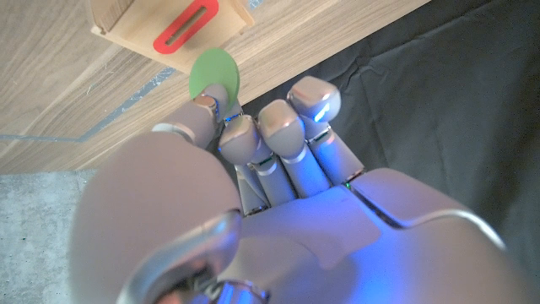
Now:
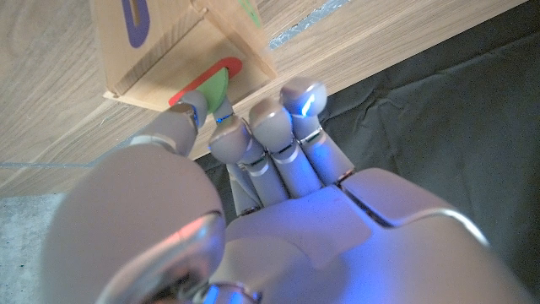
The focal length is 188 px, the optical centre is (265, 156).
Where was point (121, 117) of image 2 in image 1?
[107, 85]
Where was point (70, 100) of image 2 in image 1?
[54, 64]
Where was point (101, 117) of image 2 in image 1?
[87, 84]
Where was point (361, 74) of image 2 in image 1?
[343, 41]
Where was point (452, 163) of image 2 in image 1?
[427, 124]
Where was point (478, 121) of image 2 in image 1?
[452, 83]
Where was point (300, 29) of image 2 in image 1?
out of view
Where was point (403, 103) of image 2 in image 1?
[384, 69]
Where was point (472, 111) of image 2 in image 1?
[446, 74]
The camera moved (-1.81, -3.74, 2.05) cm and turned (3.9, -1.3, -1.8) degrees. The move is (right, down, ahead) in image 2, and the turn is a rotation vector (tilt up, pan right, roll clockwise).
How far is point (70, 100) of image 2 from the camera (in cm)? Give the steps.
In image 1: (54, 64)
Lens distortion: small, but non-square pixels can throw off triangulation
Estimated depth: about 24.1 cm
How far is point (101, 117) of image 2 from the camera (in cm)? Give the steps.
In image 1: (87, 84)
Lens distortion: small, but non-square pixels can throw off triangulation
Estimated depth: about 28.7 cm
